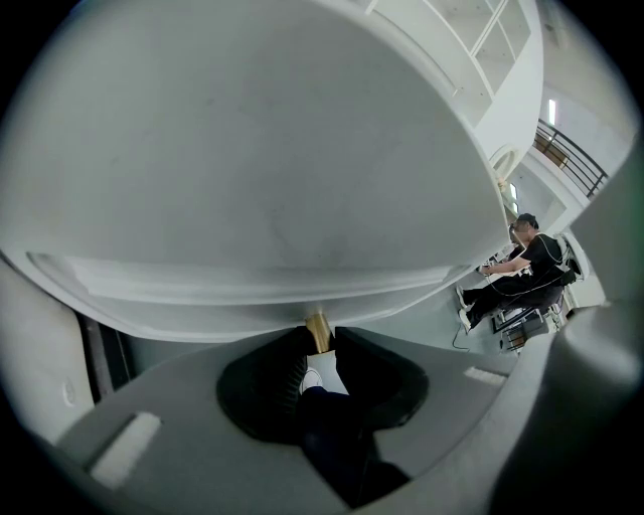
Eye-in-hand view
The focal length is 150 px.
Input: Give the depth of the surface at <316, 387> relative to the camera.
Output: 46.8 centimeters
